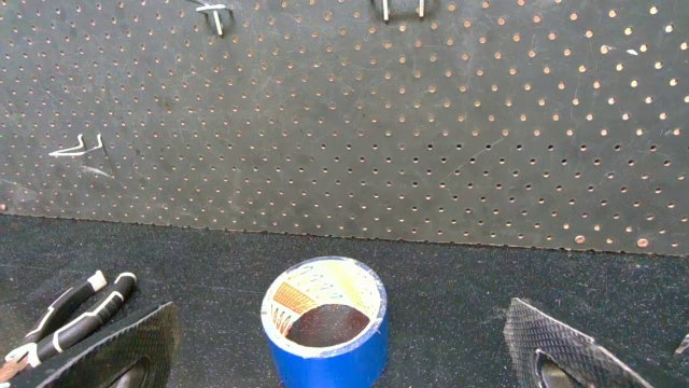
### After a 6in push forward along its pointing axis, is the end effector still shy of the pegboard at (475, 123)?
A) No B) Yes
B

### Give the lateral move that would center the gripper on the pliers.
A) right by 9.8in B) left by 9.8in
B

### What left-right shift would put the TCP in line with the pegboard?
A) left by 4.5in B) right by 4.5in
B

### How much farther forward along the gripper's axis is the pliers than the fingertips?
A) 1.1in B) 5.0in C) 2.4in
B

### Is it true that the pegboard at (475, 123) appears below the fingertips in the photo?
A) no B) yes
A

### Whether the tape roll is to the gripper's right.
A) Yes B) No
B

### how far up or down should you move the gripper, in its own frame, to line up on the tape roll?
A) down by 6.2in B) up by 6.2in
A

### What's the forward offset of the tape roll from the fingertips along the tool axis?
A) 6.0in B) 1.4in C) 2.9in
A

